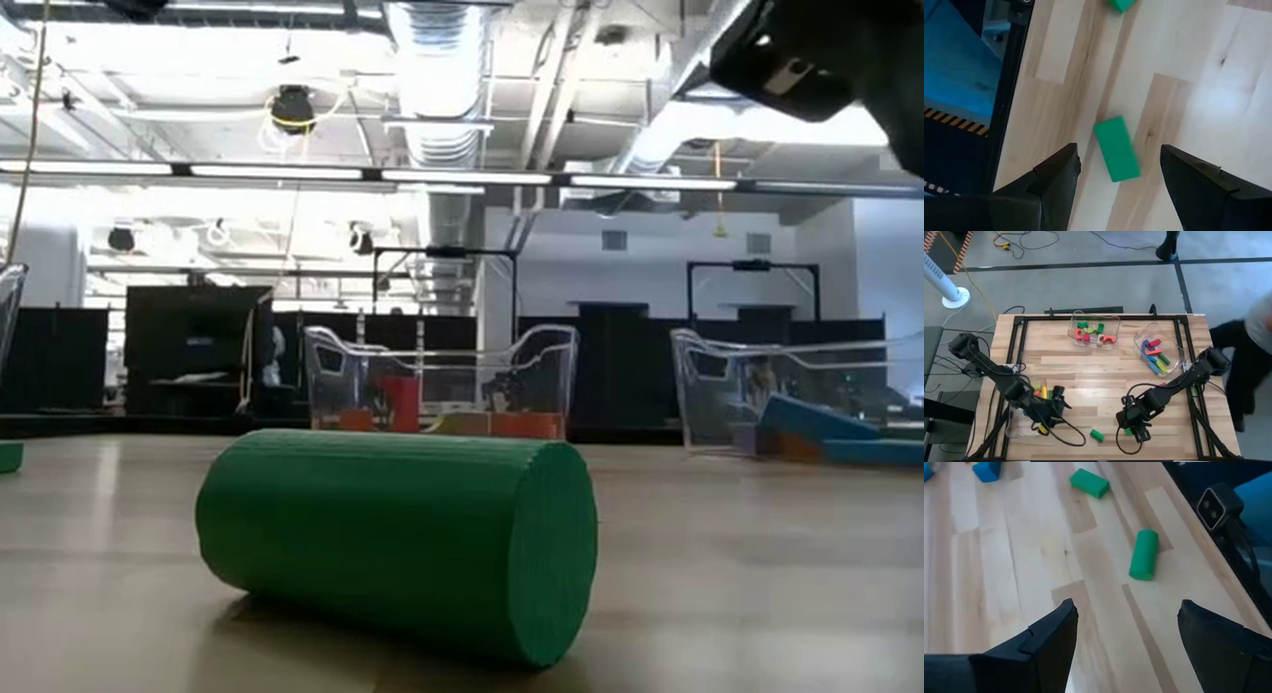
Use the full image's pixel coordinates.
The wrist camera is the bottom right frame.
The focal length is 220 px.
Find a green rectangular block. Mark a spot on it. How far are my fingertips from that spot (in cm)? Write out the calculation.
Where the fingertips would meet: at (1127, 611), depth ≈ 11.0 cm
Green rectangular block: at (1090, 483), depth ≈ 34.5 cm
Forward = object depth − fingertip depth = 34.5 − 11.0 = 23.5 cm
Right of the fingertips ≈ -3.6 cm
Down from the fingertips ≈ -16.2 cm
Straight-line distance = √(forward² + right² + down²) = √(23.5² + (-3.6)² + (-16.2)²) = 28.8 cm
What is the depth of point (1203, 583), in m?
0.276
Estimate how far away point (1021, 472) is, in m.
0.387
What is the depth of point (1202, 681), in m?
0.085
